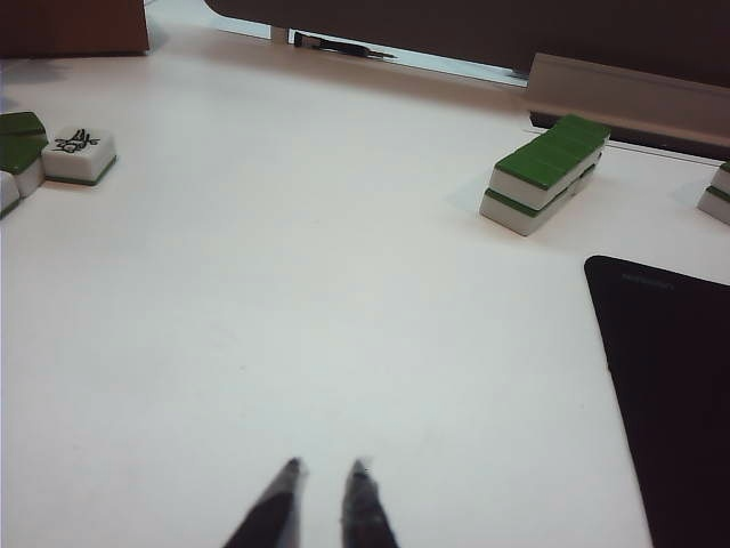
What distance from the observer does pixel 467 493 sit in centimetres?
22.2

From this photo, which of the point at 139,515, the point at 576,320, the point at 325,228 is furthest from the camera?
the point at 325,228

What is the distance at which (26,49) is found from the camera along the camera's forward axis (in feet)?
1.679

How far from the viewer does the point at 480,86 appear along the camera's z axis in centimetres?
66.5

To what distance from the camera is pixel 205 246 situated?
328mm

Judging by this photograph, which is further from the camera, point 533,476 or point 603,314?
point 603,314

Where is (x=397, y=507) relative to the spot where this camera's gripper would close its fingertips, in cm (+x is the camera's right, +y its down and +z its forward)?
(1.9, 5.7, 11.8)

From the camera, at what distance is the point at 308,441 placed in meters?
0.230

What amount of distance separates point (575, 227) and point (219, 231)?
0.900ft

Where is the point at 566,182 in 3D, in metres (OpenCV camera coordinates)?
(0.150, -0.073, 0.406)

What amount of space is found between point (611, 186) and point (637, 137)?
159 millimetres

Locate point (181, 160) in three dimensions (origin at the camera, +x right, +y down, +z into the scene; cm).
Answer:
(-15.1, -9.0, 40.8)

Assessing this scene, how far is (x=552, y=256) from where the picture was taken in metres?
0.379

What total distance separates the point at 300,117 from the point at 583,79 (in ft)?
1.168

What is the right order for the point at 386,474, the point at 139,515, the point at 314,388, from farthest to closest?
the point at 314,388 > the point at 386,474 > the point at 139,515

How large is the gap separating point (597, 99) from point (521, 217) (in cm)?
34.4

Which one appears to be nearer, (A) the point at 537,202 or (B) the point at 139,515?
(B) the point at 139,515

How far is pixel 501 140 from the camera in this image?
21.02 inches

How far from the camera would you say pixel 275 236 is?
1.138 ft

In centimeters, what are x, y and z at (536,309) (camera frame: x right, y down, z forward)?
(10.2, 2.2, 32.7)

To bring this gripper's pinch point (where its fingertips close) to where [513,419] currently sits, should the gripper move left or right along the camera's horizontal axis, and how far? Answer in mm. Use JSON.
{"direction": "right", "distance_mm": 78}

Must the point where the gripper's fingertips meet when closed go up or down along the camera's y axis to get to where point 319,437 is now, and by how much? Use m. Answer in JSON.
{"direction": "down", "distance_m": 0.035}

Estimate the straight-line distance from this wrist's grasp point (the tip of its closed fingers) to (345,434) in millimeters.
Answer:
145

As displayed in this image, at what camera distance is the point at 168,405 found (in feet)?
0.767

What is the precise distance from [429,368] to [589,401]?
0.280 feet

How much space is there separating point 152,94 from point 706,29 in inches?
24.60

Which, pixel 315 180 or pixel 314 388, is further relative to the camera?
pixel 315 180
